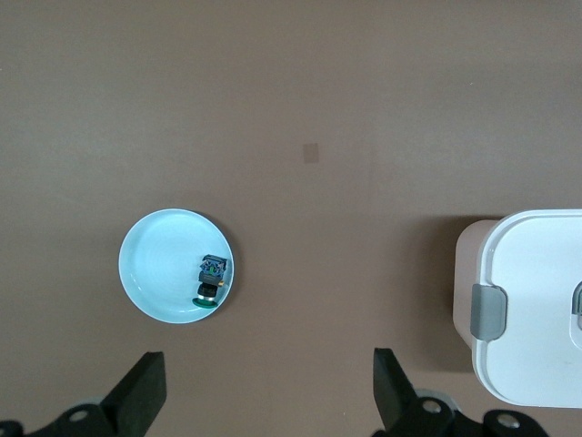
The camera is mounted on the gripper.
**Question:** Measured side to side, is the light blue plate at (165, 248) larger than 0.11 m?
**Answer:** Yes.

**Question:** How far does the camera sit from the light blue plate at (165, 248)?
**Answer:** 56.9 cm.

